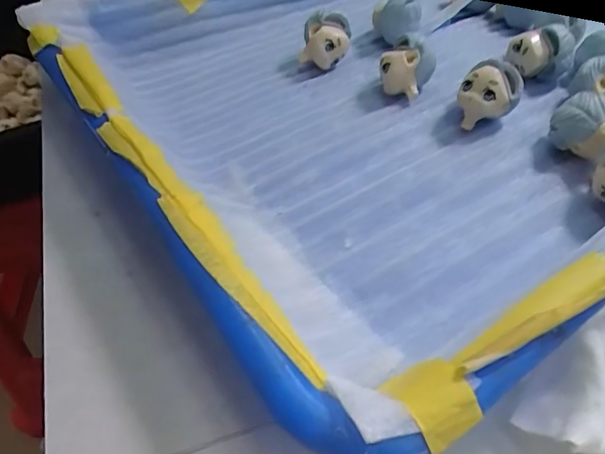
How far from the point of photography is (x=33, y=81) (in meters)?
0.533

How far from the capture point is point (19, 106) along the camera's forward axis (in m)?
0.514

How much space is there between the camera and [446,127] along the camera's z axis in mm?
215

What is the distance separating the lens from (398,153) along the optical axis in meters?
0.205

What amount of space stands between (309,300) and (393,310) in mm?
27

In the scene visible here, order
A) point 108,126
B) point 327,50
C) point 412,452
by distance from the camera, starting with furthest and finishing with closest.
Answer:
point 327,50, point 108,126, point 412,452

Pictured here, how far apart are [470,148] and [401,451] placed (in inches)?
5.44

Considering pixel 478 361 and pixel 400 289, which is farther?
pixel 400 289

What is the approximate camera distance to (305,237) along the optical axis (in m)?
0.176

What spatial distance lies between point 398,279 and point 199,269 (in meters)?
0.067

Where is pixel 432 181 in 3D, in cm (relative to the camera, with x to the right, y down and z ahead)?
(5.0, -1.8, 19.3)

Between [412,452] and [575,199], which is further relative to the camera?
[575,199]

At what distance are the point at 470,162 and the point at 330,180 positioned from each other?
57 mm

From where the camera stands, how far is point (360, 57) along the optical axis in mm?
255

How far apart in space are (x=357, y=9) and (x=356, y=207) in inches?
7.24

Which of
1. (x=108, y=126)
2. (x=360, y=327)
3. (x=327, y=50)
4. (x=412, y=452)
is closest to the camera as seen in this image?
(x=412, y=452)

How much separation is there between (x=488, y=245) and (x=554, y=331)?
56 millimetres

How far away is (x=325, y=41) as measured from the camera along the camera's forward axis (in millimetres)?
234

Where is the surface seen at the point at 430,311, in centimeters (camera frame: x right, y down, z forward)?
(4.1, 2.7, 15.8)

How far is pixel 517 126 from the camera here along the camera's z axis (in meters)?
0.214

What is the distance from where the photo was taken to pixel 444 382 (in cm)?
11.4

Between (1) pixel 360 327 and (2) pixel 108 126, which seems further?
(2) pixel 108 126

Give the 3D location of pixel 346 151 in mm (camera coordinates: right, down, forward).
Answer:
(18, -31, 205)
